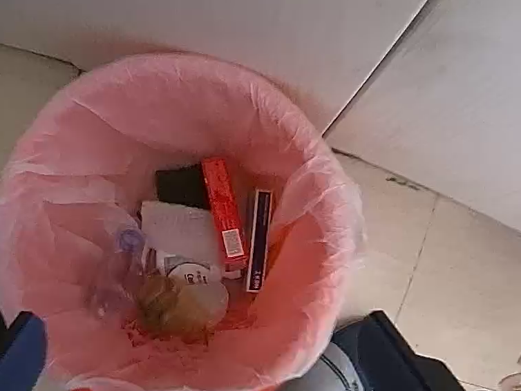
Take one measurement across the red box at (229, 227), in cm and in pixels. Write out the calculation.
True size ≈ 12.7 cm
Edges: (212, 157), (239, 269)
Size in the image = √((239 − 212)² + (269 − 157)²) = 115 px
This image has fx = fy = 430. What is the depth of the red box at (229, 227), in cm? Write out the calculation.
Distance from the camera = focal length × true size ÷ size in the image = 430 × 12.7 ÷ 115 = 47.5 cm
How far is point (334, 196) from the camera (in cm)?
31.8
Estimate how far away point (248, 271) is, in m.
0.469
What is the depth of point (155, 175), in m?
0.496
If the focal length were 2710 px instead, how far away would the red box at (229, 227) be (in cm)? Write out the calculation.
Distance from the camera = focal length × true size ÷ size in the image = 2710 × 12.7 ÷ 115 = 299.3 cm
